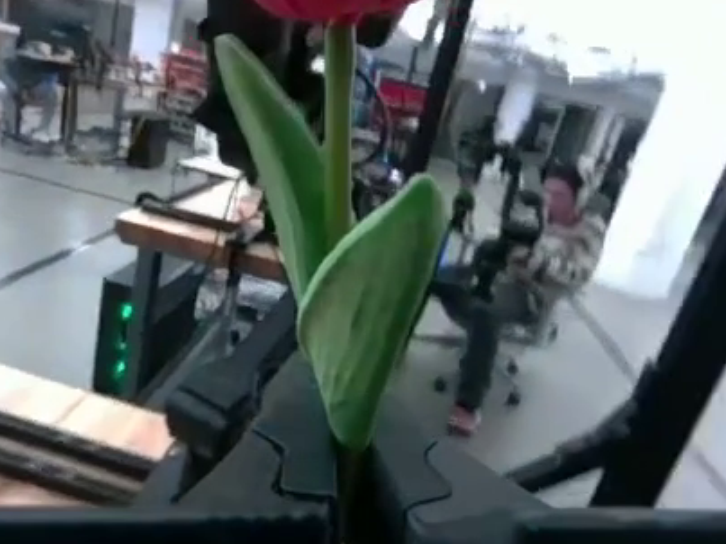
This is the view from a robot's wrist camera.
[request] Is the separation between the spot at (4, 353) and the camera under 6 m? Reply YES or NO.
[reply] YES.
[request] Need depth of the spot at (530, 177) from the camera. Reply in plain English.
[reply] The spot at (530, 177) appears at a camera distance of 1.6 m.
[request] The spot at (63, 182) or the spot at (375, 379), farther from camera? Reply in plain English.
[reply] Comparing the spot at (375, 379) and the spot at (63, 182), the more distant object is the spot at (63, 182).
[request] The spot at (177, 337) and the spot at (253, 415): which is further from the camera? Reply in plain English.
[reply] Comparing the spot at (177, 337) with the spot at (253, 415), the object at greater depth is the spot at (177, 337).
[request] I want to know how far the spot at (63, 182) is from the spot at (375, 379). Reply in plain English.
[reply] Measured in 3D, the distance from the spot at (63, 182) to the spot at (375, 379) is 5.5 m.
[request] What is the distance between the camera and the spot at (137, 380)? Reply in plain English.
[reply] The spot at (137, 380) lies at roughly 1.9 m from the camera.
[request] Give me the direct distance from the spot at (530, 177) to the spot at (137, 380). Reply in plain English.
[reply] As the crow flies, the spot at (530, 177) to the spot at (137, 380) is 1.4 m.
